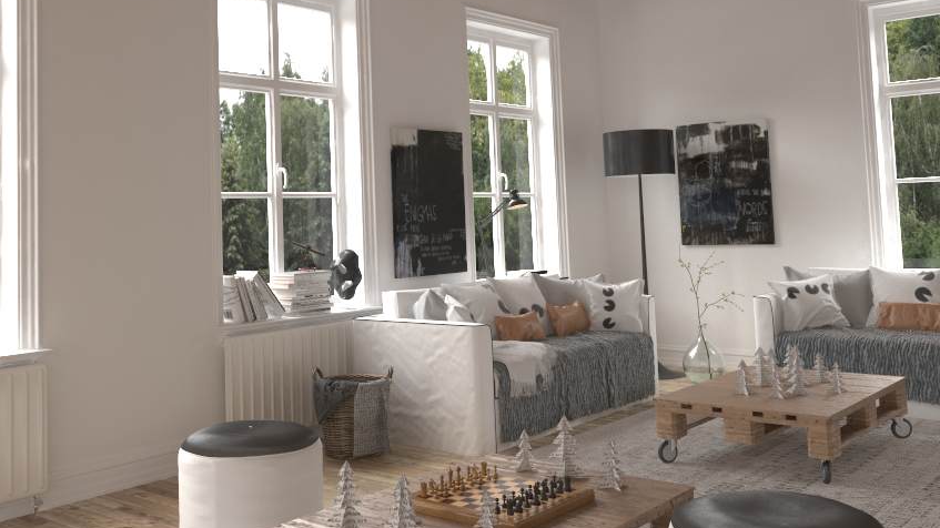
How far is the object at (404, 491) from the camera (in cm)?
280.0
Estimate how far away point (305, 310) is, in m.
5.390
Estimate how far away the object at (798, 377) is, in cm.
457.3
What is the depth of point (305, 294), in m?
5.407
